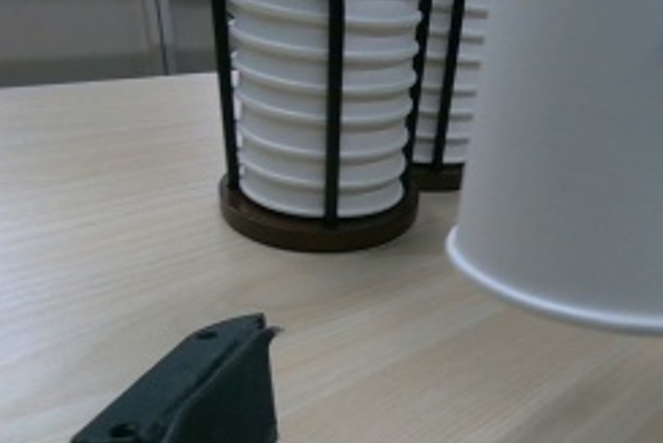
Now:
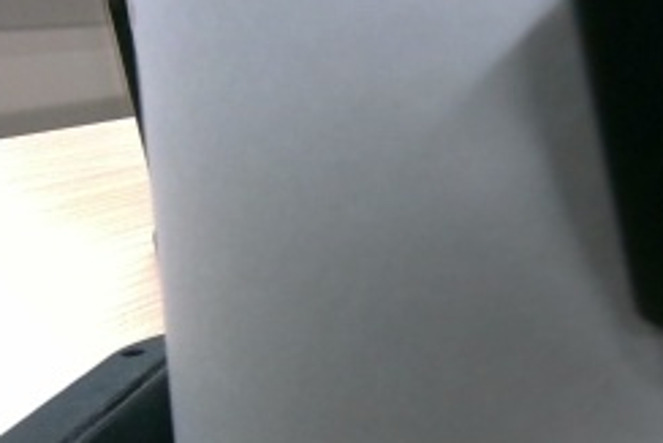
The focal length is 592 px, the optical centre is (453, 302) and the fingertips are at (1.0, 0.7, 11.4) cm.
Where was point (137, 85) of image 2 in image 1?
[227, 41]
